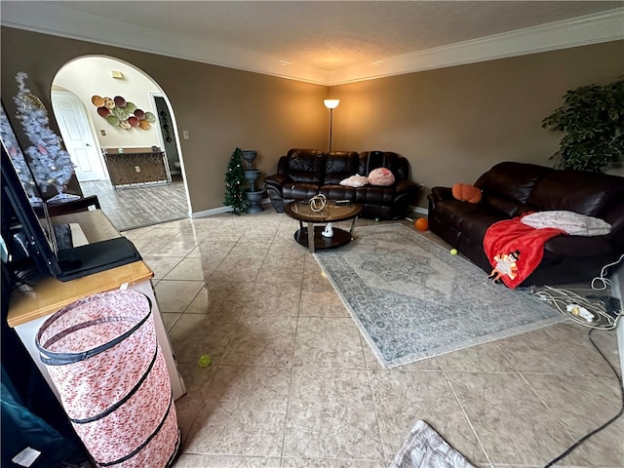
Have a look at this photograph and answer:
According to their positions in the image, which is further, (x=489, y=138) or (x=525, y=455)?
(x=489, y=138)

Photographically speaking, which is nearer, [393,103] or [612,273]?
[612,273]

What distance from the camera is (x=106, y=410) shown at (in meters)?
0.81

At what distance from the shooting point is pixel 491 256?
7.48 ft

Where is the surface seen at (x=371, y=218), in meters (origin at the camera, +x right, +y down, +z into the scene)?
(0.94, -0.24, 3.98)

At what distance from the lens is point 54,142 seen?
2.78 m

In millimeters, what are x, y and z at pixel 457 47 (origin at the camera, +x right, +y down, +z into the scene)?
(1959, -2510, 3396)

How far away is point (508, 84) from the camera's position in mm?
3129

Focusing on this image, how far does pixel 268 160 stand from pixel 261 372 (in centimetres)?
400

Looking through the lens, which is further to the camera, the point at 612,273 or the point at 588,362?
the point at 612,273

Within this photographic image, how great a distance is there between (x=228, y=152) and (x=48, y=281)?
357cm

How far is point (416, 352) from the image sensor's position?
5.31ft

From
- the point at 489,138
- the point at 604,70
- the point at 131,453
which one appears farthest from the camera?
the point at 489,138

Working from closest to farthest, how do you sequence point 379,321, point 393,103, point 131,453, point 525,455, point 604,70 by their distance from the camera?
point 131,453 < point 525,455 < point 379,321 < point 604,70 < point 393,103

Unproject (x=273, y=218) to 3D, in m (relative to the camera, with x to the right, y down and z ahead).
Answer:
(-0.63, -0.25, 4.11)

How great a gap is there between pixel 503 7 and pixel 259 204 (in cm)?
381

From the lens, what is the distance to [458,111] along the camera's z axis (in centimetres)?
362

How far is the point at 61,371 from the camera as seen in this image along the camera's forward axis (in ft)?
2.41

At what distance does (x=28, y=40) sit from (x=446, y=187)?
16.6 ft

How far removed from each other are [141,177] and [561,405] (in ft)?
25.5

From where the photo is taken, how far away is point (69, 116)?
19.3 feet

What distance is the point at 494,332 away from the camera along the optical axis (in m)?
1.76

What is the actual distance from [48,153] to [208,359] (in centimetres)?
303
